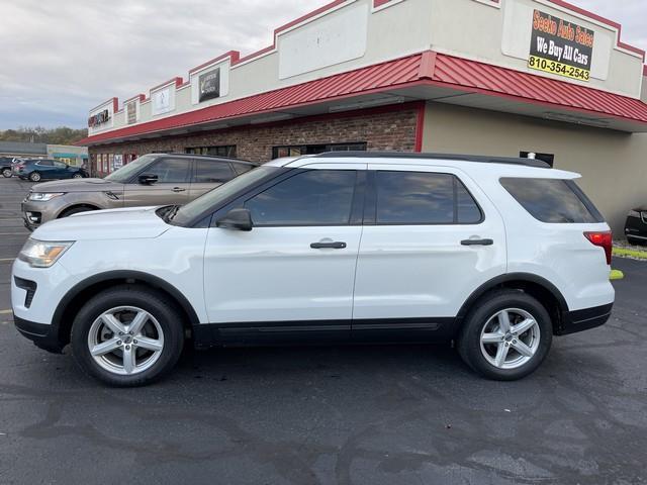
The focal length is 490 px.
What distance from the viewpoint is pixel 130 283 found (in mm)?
3607

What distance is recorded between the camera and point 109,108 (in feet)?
114

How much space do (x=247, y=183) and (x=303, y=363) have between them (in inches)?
64.8

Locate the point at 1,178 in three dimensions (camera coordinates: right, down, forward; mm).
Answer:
(-27315, -5446, 41281)

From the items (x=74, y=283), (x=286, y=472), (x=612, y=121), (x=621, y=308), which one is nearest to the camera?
(x=286, y=472)

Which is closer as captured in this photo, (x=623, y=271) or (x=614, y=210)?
(x=623, y=271)

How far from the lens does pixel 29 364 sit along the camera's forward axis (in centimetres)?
399

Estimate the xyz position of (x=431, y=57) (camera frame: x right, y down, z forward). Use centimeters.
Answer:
(180, -310, 814)

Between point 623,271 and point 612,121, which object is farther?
point 612,121

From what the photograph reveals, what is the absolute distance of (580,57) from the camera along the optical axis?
10984 millimetres

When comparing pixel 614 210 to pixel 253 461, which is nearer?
pixel 253 461

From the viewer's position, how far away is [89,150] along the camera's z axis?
43594 millimetres

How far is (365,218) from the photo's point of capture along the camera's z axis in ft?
12.4

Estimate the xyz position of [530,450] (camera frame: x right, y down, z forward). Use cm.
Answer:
(130, 130, 305)

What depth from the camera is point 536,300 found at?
4098mm

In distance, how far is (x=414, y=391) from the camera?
12.5 feet

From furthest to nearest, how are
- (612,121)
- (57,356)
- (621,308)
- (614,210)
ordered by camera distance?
(614,210)
(612,121)
(621,308)
(57,356)

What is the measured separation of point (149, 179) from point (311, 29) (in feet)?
19.7

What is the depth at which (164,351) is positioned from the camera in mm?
3604

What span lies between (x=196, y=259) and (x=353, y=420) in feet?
5.19

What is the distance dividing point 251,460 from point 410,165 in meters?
2.49

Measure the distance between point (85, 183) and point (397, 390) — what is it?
700cm

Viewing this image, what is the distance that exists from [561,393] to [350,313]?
1822 millimetres
